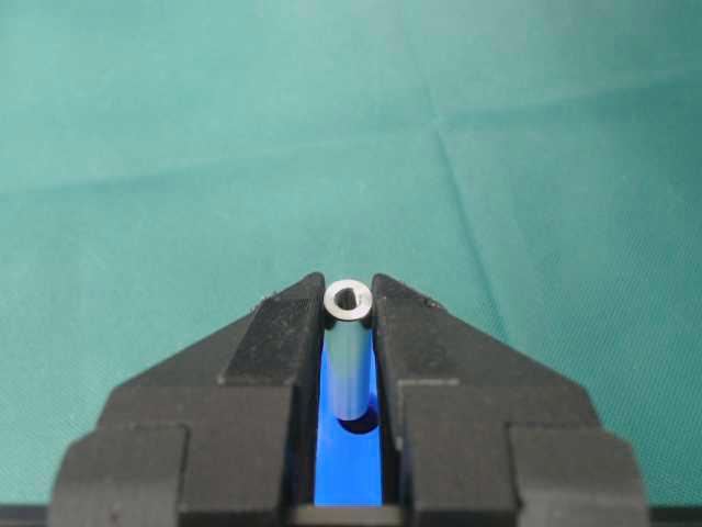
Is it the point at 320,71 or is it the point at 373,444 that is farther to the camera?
the point at 320,71

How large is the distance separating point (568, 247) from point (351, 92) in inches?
4.86

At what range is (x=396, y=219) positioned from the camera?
0.294m

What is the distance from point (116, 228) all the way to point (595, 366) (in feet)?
0.642

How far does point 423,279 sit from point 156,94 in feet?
0.518

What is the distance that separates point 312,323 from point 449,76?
0.243m

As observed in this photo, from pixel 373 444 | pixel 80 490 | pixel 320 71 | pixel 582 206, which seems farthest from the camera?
pixel 320 71

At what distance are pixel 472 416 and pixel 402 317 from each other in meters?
0.037

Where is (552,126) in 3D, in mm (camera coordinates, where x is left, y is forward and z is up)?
(-92, 319, 66)

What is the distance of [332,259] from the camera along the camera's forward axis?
284 millimetres

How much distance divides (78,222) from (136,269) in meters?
0.037

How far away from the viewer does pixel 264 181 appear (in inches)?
12.05

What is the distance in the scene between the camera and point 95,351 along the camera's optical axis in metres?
0.266

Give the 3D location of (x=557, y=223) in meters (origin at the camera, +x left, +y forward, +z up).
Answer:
(-0.086, 0.291, 0.021)

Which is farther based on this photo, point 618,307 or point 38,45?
point 38,45

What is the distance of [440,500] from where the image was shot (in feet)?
0.257

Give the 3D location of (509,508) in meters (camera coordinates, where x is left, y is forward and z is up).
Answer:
(-0.018, 0.079, -0.026)

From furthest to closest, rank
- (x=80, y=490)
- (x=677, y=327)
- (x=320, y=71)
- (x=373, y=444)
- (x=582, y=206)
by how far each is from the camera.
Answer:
(x=320, y=71), (x=582, y=206), (x=677, y=327), (x=373, y=444), (x=80, y=490)

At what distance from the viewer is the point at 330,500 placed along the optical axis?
0.628 feet

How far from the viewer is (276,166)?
0.310 meters

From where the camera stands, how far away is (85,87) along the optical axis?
339 millimetres

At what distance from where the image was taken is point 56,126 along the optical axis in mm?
326

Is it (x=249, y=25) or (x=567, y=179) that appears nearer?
(x=567, y=179)
